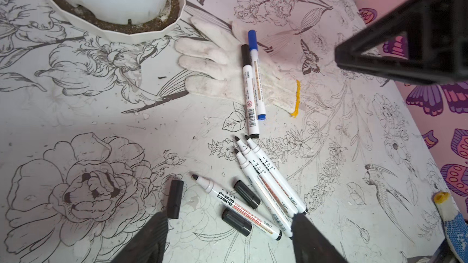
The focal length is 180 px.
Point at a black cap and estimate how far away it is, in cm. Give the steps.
Position in the image: (231, 217)
Endpoints: (223, 212), (250, 231)
Size in the image = √((250 − 223)² + (231 − 212)²) = 33 px
Physical size ≈ 3.8 cm
Depth = focal length × physical size / size in the image = 180 × 3.8 / 33 = 20.7 cm
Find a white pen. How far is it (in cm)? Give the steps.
Position in the image: (211, 186)
Endpoints: (192, 174), (281, 236)
Size in the image = √((281 − 192)² + (236 − 174)²) = 108 px
Physical size ≈ 12.7 cm
Depth = focal length × physical size / size in the image = 180 × 12.7 / 108 = 21.2 cm
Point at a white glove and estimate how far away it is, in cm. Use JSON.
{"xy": [224, 67], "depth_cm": 27.0}
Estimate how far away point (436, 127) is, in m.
0.52
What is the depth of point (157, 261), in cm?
7.9
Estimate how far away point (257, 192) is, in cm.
23.2
